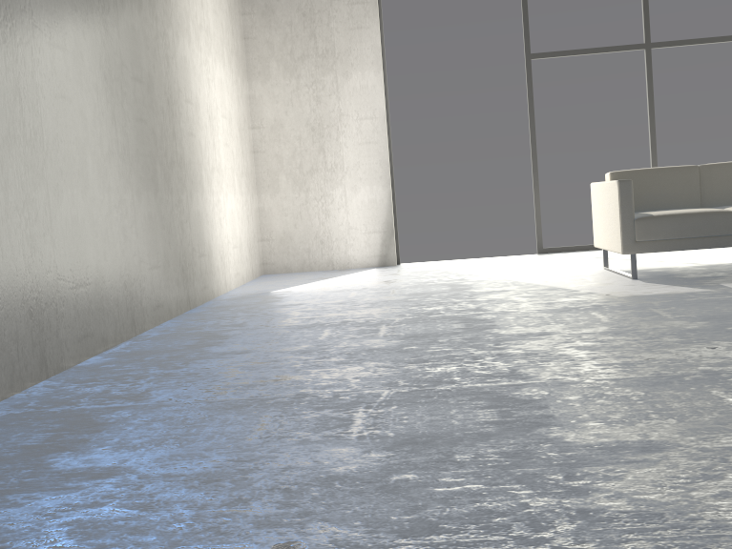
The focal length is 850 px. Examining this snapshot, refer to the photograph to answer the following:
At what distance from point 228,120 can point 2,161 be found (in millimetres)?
3747

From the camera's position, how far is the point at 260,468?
1872 mm

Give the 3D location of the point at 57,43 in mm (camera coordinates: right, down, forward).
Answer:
(-1267, -951, 3428)

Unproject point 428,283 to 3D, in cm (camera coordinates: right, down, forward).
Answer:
(41, 6, 569)

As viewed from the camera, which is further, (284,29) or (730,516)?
(284,29)

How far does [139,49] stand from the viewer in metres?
4.49

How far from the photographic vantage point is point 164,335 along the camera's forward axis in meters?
4.12

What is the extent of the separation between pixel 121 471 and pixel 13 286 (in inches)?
50.6

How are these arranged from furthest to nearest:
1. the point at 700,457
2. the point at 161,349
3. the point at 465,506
the point at 161,349, the point at 700,457, the point at 465,506

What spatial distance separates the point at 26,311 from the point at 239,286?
3.54 metres

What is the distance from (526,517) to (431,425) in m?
0.65

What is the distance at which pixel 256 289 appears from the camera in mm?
6209

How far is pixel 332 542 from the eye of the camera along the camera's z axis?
4.70ft

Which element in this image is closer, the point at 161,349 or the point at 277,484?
the point at 277,484

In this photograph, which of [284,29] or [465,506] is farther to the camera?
[284,29]

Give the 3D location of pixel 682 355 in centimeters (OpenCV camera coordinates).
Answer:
(102, 26, 276)

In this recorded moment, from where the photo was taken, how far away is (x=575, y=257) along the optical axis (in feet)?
22.6

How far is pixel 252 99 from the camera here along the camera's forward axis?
24.4ft

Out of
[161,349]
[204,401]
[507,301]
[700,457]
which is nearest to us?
[700,457]

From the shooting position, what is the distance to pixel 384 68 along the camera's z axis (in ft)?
24.4

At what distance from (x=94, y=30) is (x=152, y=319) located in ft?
4.86

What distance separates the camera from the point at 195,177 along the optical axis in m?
5.45

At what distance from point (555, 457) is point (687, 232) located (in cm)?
354
